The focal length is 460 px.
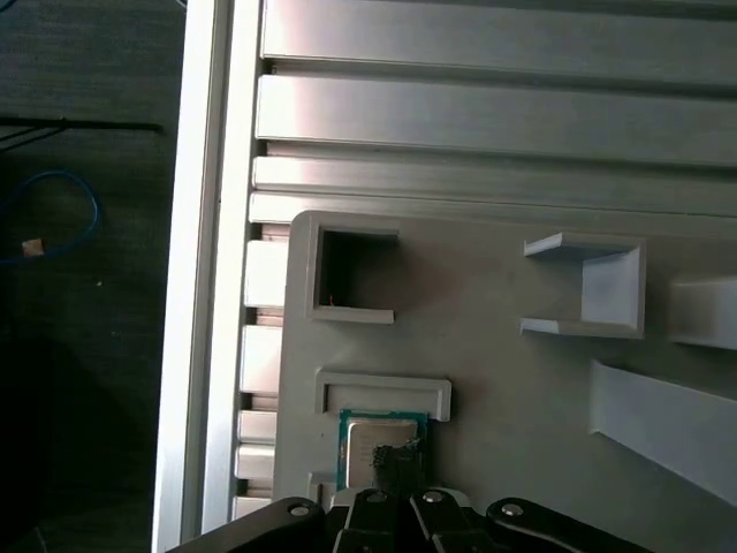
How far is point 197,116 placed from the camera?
21.7cm

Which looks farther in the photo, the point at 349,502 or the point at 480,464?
the point at 480,464

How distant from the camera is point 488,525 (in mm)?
106

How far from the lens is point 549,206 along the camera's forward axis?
0.219 m

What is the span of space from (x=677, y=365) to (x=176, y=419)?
0.767 feet

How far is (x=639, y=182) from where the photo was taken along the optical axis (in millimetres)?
219

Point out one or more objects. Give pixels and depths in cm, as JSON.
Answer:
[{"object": "tall upright fin", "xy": [668, 425], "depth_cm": 15.7}, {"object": "cpu", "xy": [371, 440], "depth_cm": 19.1}]

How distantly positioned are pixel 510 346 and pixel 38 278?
1.208 metres

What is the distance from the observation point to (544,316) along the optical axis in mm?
208

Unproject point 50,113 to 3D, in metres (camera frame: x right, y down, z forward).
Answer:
(-0.768, -0.410, 1.093)

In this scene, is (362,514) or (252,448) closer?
(362,514)

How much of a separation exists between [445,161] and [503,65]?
0.055 metres

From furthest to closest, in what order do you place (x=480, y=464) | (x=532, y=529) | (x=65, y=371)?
(x=65, y=371) → (x=480, y=464) → (x=532, y=529)

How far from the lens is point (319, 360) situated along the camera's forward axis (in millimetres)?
207

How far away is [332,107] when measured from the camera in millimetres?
219

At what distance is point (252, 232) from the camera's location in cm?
22.0

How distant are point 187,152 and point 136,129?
1031 mm

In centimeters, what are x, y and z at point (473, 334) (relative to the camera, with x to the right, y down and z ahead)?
(4.9, 2.4, 20.8)
